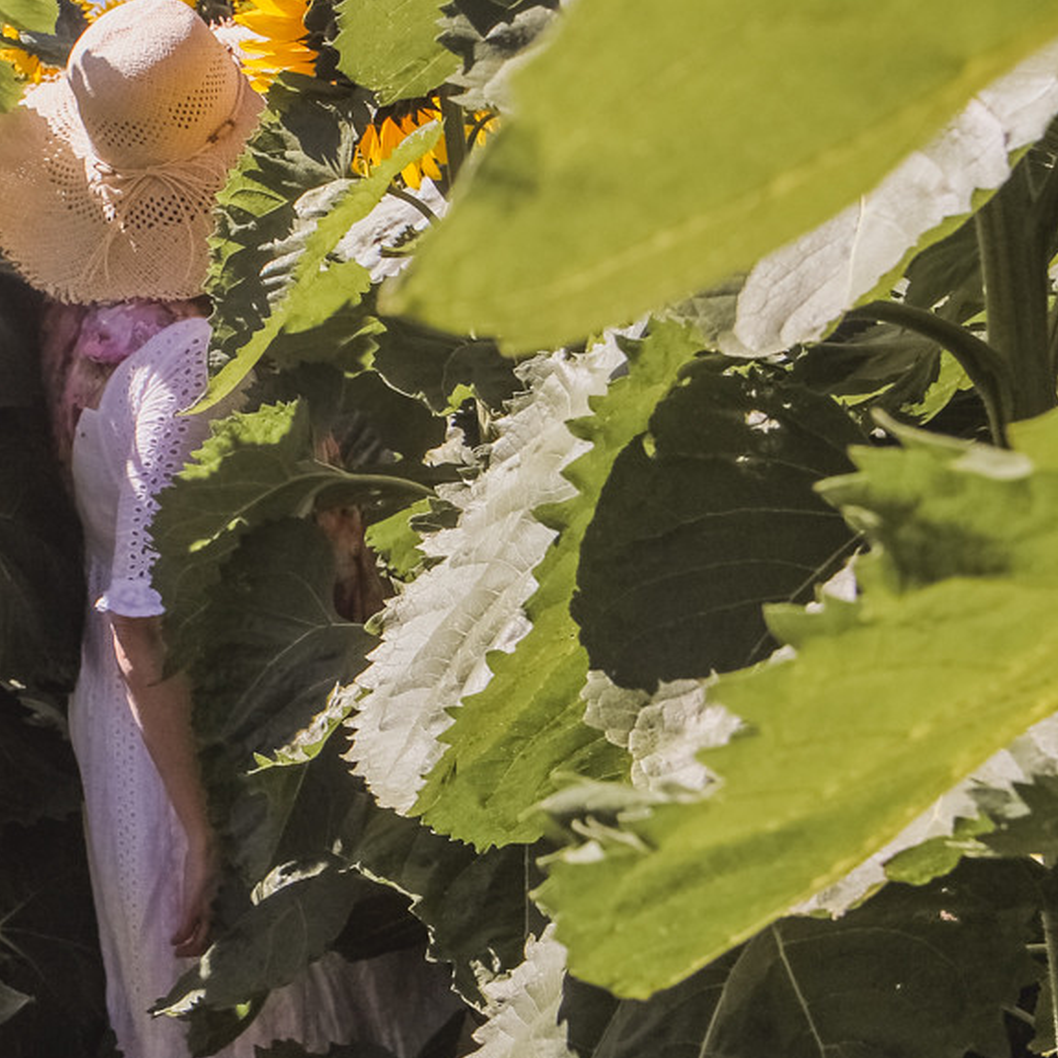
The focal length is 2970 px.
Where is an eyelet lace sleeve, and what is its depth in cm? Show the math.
Position in the image: (151, 453)
Edges: (122, 615), (177, 322)
Span in pixels = sqrt((177 - 122)^2 + (615 - 322)^2) = 298 px
True span: about 31.3 cm
Distance from the camera = focal length * true span / span in pixels = 2970 * 31.3 / 298 = 311.9 cm
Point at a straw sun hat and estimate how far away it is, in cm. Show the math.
Position in the image: (118, 157)
Edges: (41, 289), (201, 17)
Span in pixels = sqrt((201 - 41)^2 + (289 - 17)^2) = 316 px
True span: about 35.0 cm
Distance from the camera = focal length * true span / span in pixels = 2970 * 35.0 / 316 = 329.0 cm
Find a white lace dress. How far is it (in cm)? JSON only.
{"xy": [146, 874], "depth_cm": 323.8}
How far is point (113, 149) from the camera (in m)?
3.250
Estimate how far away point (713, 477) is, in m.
1.587
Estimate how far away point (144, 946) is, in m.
3.271
